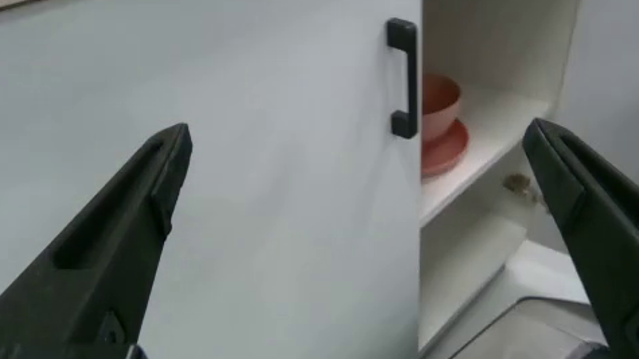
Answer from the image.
**closest to cam between pixel [445, 100] and the black handle at [412, 80]?
(a) pixel [445, 100]
(b) the black handle at [412, 80]**
b

**Between pixel [306, 238] and the black handle at [412, 80], how far is it?
(a) 25.1 cm
(b) 4.7 cm
(c) 14.4 cm
(d) 8.2 cm**
c

**Of pixel [152, 14] and pixel [381, 82], which is a longer way from the camera?
(a) pixel [381, 82]
(b) pixel [152, 14]**
a

**Please estimate how far pixel [152, 14] lies from pixel [381, 82].
(a) 17.4 cm
(b) 65.4 cm
(c) 126.8 cm
(d) 33.8 cm**
a

**What is the distance between the camera and pixel [366, 186]?
(a) 35.6 cm
(b) 22.2 cm**
a

**If I'm looking through this camera, how far away is pixel [306, 238]?
(a) 16.8 cm
(b) 4.5 cm
(c) 8.7 cm
(d) 32.7 cm**
d

**Depth ordering question: pixel [184, 326] in front of pixel [472, 194] relative to the camera?
(a) No
(b) Yes**
b

